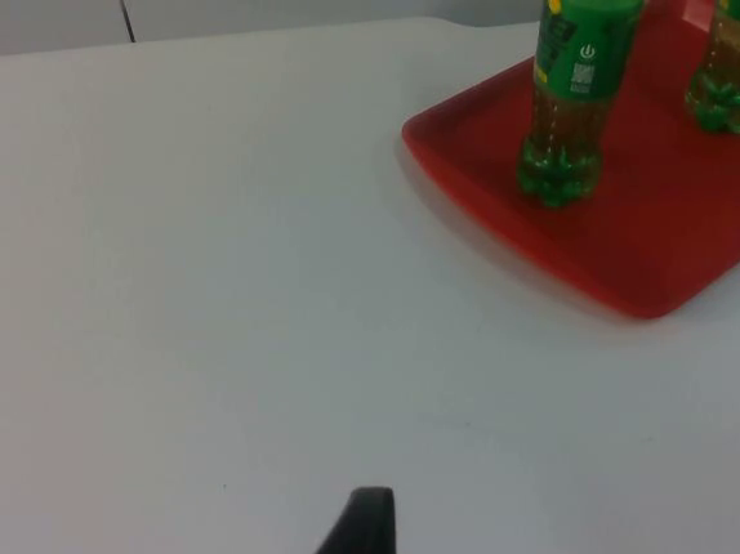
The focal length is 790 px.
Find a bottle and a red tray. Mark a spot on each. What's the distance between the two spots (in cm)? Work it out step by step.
Bottle: at (585, 35), depth ~ 46.5 cm
Red tray: at (686, 200), depth ~ 58.6 cm
Difference in the image plane ~ 12.6 cm
Depth difference = 58.6 - 46.5 = 12.1 cm
Distance = sqrt(difference in the image plane**2 + depth difference**2) = sqrt(12.6**2 + 12.1**2) = 17.5 cm
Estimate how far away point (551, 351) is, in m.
0.497
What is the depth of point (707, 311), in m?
0.521
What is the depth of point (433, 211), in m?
0.577
